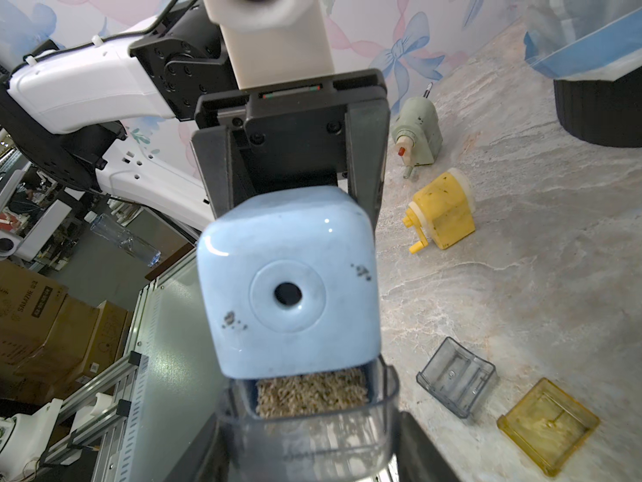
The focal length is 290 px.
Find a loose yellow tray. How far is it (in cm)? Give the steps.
Pixel: (547, 426)
Edge pixels: (523, 450), (574, 399)
Apparent size = sqrt((574 - 523)**2 + (450 - 399)**2) = 72 px
Physical size ~ 6.2 cm
Depth = focal length * physical size / apparent size = 290 * 6.2 / 72 = 25.0 cm
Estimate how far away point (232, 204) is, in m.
0.130
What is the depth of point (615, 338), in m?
0.266
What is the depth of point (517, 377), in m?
0.292
